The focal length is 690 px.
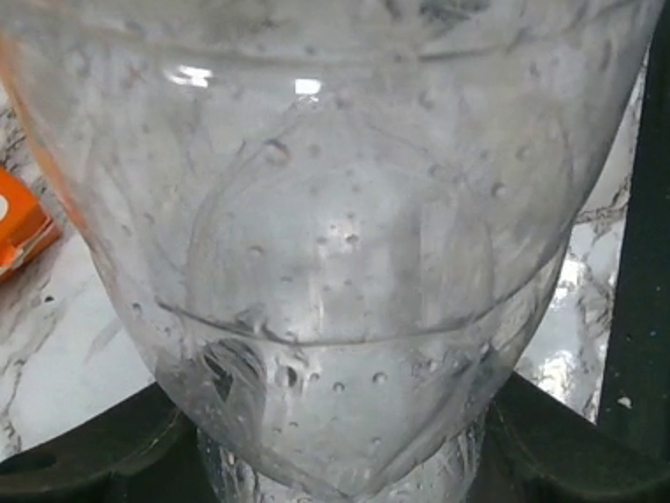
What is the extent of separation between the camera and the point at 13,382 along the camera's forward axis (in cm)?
25.3

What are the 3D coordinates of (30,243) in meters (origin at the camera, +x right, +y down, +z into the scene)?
(-0.113, -0.003, 0.265)

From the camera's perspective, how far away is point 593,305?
0.27m

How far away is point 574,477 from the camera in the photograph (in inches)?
2.61

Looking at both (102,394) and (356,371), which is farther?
(102,394)

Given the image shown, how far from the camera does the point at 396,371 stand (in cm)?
6.9

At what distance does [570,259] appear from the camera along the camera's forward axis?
0.918ft

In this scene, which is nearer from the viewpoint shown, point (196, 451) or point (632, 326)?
point (196, 451)

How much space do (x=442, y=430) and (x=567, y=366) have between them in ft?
0.64

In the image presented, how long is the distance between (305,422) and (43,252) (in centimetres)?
23.6

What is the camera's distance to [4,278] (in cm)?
26.9

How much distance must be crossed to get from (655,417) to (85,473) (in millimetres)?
238

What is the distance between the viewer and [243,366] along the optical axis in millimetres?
70

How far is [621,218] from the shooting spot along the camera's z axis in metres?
0.29

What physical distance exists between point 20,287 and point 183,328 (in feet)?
0.74

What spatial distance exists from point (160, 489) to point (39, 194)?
9.39 inches

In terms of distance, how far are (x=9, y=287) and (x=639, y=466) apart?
254 mm

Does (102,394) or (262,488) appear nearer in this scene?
(262,488)

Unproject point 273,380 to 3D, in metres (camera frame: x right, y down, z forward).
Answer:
(-0.006, 0.013, 0.070)

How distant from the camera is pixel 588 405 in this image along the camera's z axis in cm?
25.0

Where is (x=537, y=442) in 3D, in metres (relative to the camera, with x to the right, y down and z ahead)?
(0.024, 0.023, 0.080)

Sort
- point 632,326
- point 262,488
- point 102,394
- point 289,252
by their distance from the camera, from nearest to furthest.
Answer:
point 289,252 < point 262,488 < point 102,394 < point 632,326

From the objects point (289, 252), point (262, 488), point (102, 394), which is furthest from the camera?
point (102, 394)
